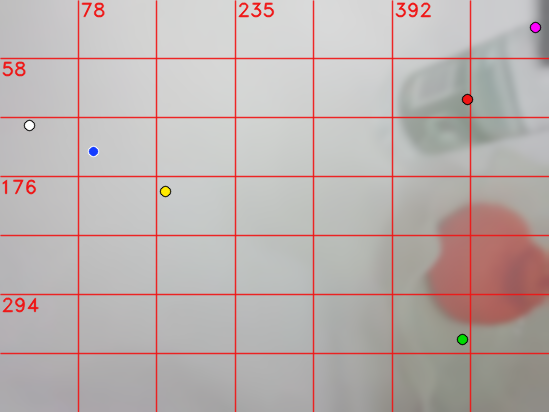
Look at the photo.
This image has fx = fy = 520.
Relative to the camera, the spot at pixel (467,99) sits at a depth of 29.5 centimeters.
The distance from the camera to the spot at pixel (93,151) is 26.6 centimeters.
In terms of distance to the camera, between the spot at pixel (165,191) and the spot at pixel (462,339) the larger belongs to the spot at pixel (462,339).
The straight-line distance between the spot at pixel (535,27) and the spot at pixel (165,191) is 21.5 centimeters.
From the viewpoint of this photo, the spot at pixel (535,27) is 27.6 centimeters away.
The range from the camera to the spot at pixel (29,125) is 25.2 centimeters.
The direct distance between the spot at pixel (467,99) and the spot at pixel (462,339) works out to 19.6 centimeters.
